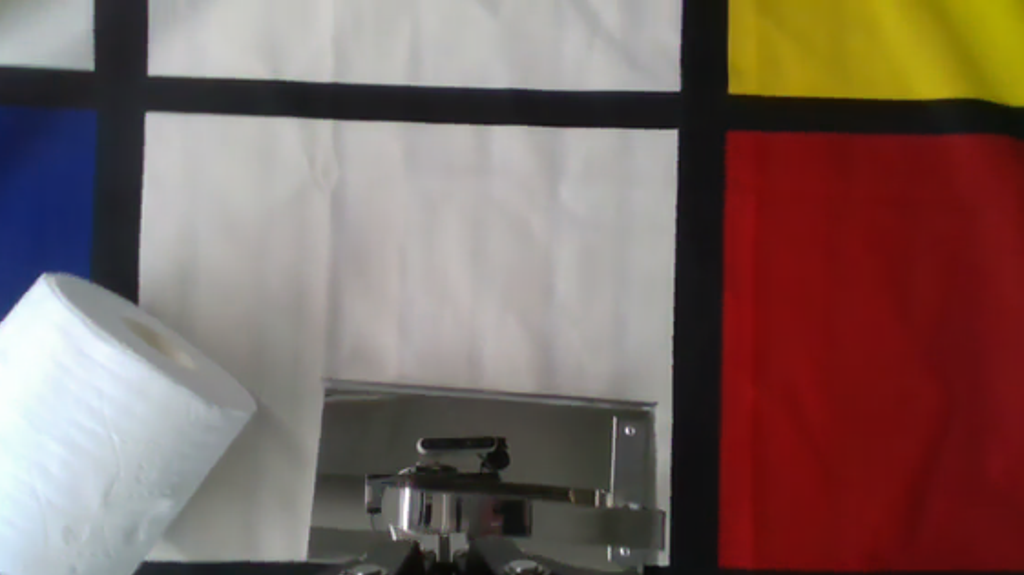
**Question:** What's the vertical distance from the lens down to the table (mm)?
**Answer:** About 453 mm

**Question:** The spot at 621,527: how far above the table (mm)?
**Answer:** About 83 mm

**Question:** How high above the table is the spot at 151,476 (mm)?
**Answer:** About 89 mm

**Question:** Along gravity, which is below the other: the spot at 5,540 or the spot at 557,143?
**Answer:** The spot at 557,143

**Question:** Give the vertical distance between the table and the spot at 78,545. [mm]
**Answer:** About 94 mm

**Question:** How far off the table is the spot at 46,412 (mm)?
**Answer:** About 104 mm

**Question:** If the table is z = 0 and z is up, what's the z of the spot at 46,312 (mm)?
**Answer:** About 96 mm

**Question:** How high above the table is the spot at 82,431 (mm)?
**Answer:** About 103 mm

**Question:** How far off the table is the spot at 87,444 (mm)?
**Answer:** About 102 mm

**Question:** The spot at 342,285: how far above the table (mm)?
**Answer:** About 0 mm

